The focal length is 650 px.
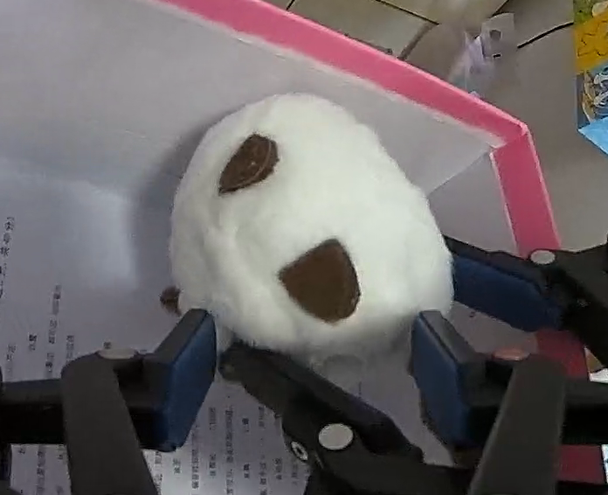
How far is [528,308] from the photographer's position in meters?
0.171

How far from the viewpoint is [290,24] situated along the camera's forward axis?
169 millimetres

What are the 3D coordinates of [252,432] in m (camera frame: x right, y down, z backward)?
(-0.018, 0.066, -0.226)

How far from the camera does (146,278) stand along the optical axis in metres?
0.229

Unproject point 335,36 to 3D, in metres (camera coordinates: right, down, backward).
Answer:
(0.009, -0.059, -0.175)

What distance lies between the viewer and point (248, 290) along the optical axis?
15.1 centimetres

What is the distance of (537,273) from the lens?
168 millimetres

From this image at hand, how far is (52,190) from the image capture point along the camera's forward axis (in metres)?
0.221

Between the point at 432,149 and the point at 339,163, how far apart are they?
6.8 centimetres

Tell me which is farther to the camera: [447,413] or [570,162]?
[570,162]

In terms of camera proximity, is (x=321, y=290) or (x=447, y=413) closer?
(x=447, y=413)

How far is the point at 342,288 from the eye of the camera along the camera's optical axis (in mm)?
149

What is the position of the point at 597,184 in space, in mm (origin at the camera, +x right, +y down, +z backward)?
(402, -79, -828)

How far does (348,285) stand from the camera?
0.149 metres

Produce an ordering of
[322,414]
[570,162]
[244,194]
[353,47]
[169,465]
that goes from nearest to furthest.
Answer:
1. [322,414]
2. [244,194]
3. [353,47]
4. [169,465]
5. [570,162]

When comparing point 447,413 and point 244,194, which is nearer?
point 447,413

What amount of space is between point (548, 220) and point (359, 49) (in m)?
0.081

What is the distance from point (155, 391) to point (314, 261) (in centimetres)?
5.3

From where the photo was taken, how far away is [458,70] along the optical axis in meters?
1.035

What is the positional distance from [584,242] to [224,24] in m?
0.778

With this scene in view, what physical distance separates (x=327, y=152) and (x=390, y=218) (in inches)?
0.88

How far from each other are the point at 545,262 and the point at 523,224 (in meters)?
0.039

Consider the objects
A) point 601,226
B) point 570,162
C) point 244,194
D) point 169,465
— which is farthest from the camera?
point 570,162
